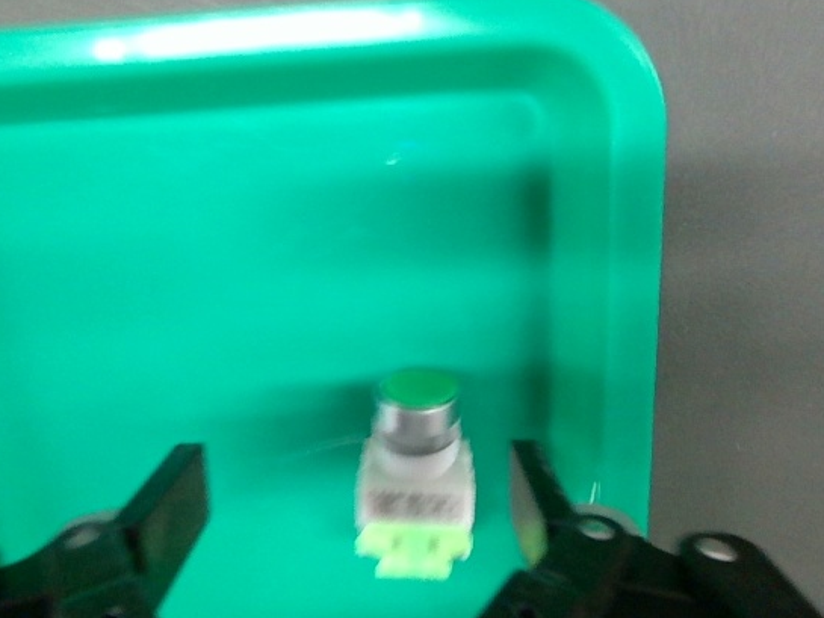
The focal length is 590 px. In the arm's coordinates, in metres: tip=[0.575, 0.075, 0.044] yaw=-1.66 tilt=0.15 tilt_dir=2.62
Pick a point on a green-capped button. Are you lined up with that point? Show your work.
Green-capped button: at (419, 479)
Spot straight below the gripper: (370, 433)
Gap right in the image ≈ 0.016 m
Gap up in the image ≈ -0.012 m
Image right, in the arm's axes = (cos(yaw), sin(yaw)) = (cos(-1.66), sin(-1.66)) = (-0.089, -0.996)
Image up, in the arm's axes = (-sin(yaw), cos(yaw)) = (0.996, -0.089)
Move = gap right × image right + gap up × image up = 0.016 × (-0.089, -0.996) + (-0.012) × (0.996, -0.089) = (-0.013, -0.015) m
Goal = tip + move = (0.575, 0.075) + (-0.013, -0.015) = (0.562, 0.060) m
Length of the move = √((-0.013)² + (-0.015)²) = 0.01985 m
Lined up (within 0.02 m)? 0.01985 < 0.02, so yes
